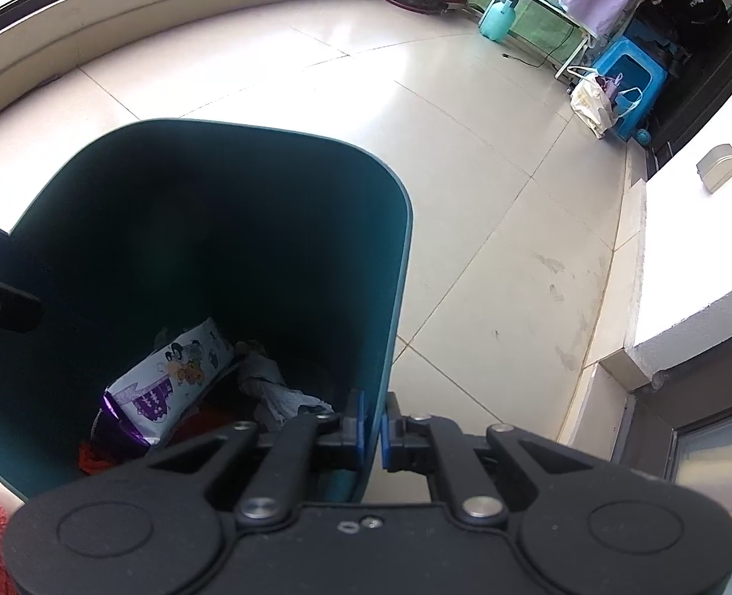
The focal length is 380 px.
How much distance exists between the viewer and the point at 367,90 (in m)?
0.75

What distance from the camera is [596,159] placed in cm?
96.4

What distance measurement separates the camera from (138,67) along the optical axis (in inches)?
24.62

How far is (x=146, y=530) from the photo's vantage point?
1.66 inches

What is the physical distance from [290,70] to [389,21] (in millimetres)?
653

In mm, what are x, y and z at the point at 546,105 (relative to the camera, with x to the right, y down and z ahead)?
(619, -676, 1066)

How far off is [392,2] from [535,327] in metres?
1.44

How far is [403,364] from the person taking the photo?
45.0 cm

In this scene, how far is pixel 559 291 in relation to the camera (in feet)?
1.95

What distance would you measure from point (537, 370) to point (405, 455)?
1.551 ft

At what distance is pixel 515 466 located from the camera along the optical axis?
6.9cm

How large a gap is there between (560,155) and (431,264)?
651 mm

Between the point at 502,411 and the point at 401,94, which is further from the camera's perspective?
the point at 401,94

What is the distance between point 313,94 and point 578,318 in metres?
0.67

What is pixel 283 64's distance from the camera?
28.91 inches

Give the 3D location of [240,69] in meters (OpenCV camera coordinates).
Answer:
(-0.280, -0.508, 0.687)

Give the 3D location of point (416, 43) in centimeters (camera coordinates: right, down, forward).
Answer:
(15.8, -83.0, 101.1)

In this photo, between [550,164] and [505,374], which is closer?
[505,374]

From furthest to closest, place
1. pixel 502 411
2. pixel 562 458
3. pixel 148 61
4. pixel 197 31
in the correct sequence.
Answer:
pixel 197 31, pixel 148 61, pixel 502 411, pixel 562 458

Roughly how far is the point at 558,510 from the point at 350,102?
795 mm

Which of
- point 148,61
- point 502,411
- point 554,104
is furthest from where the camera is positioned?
point 554,104

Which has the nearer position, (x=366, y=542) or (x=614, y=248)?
(x=366, y=542)

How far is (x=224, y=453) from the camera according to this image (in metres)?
0.07
